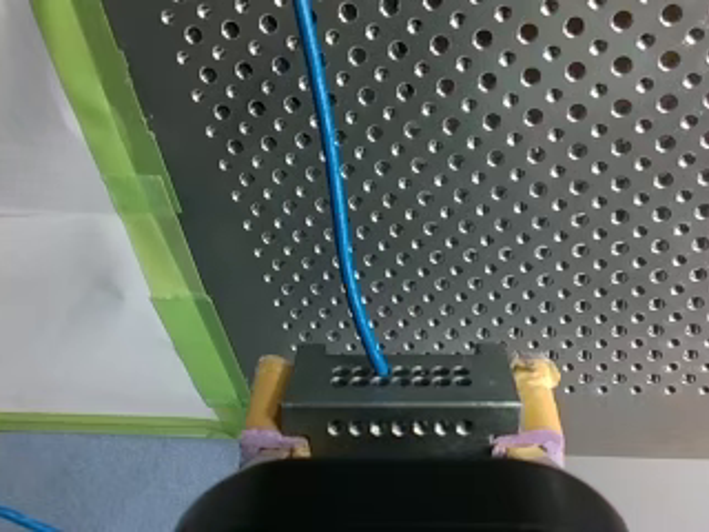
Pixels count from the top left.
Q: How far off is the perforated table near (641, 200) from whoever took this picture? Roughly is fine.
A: Somewhere near 34 cm.
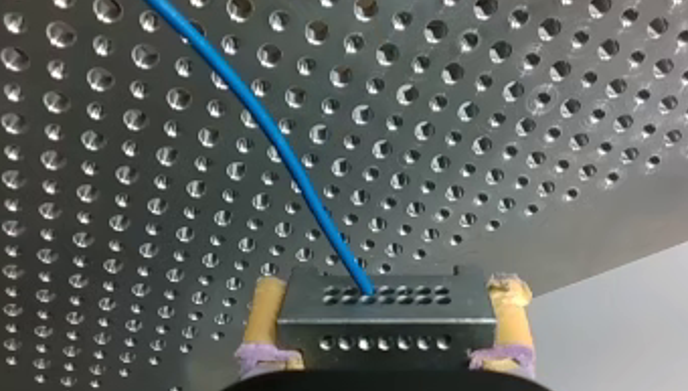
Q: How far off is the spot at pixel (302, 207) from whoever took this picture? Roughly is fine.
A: Somewhere near 28 cm.
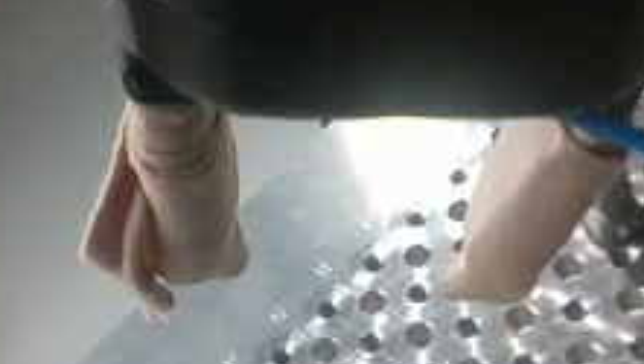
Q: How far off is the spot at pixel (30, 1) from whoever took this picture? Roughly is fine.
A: Somewhere near 215 cm.
